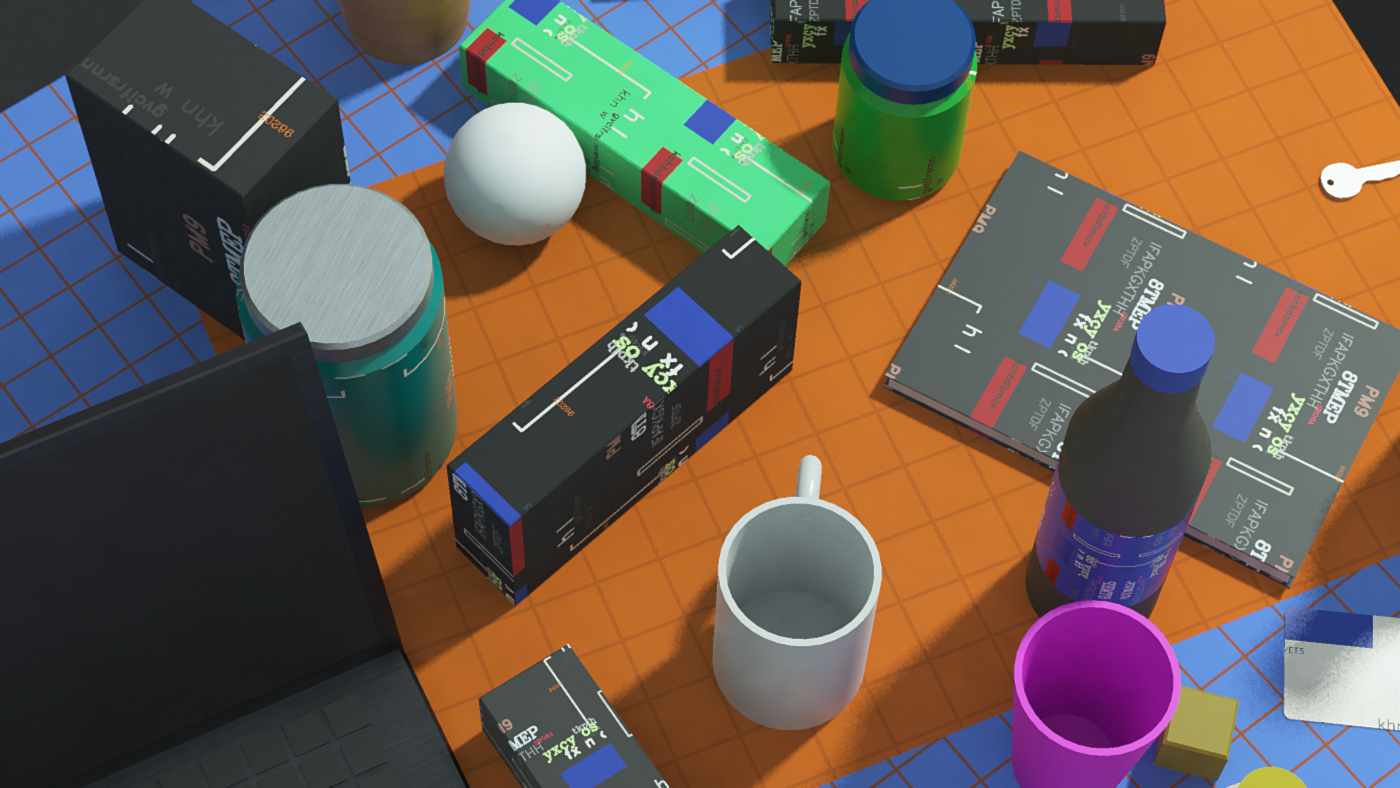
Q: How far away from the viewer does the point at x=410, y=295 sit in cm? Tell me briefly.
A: Along the camera's viewing axis, the point at x=410, y=295 is 122 centimetres out.
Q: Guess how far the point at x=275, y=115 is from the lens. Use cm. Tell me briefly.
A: The range from the camera to the point at x=275, y=115 is 126 centimetres.
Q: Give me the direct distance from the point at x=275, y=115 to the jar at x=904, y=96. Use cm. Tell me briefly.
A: Straight-line distance, the point at x=275, y=115 to the jar at x=904, y=96: 29 centimetres.
